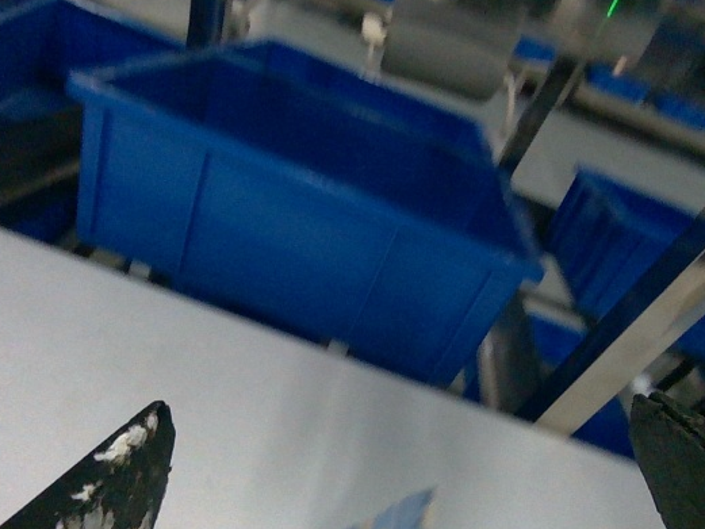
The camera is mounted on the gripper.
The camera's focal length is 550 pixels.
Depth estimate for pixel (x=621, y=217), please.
32.8 inches
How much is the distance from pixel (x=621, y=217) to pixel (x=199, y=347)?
26.6 inches
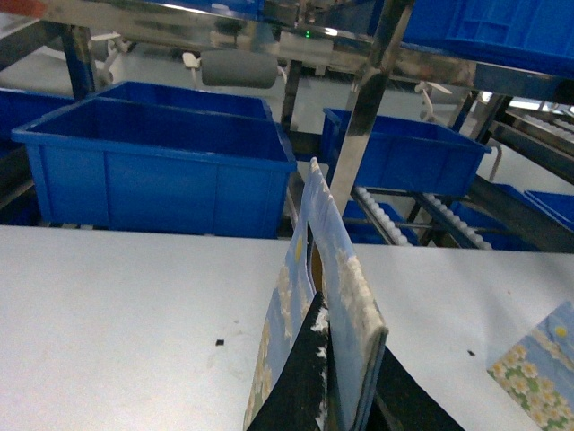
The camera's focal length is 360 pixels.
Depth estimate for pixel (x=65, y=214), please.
25.1 inches
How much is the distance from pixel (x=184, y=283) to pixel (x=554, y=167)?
41.4 inches
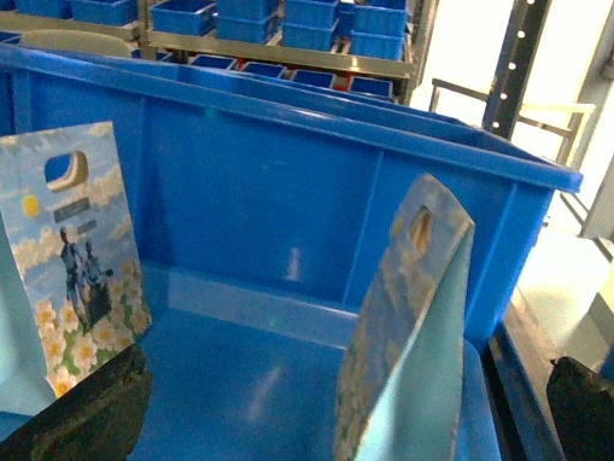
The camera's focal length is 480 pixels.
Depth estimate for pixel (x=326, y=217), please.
15.3 inches
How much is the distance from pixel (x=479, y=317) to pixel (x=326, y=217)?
5.9 inches
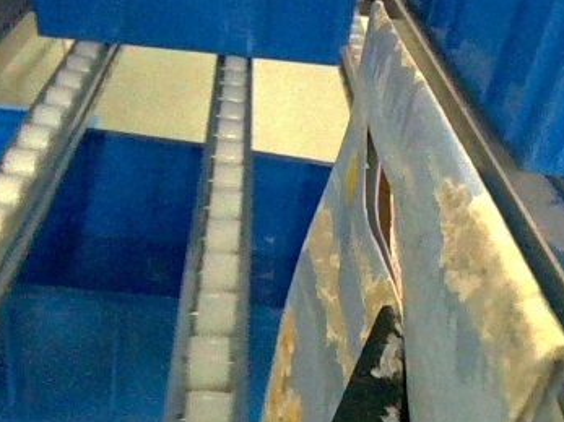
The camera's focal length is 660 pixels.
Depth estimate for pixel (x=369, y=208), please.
5.3 inches
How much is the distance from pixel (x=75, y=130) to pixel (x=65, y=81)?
2.6 inches
